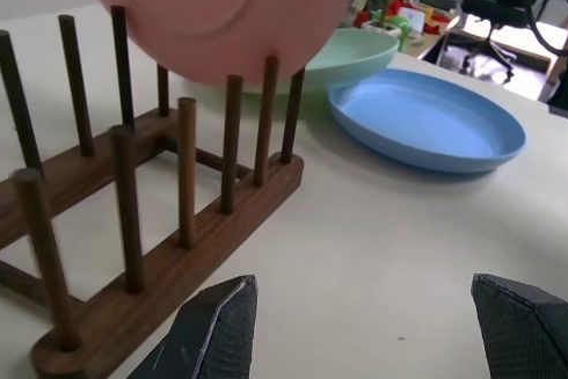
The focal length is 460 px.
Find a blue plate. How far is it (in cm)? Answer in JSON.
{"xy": [428, 122], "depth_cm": 45.9}
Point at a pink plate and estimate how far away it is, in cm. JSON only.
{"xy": [211, 26], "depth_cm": 24.4}
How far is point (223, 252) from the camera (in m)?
0.250
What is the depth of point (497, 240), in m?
0.328
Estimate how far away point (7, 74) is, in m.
0.223
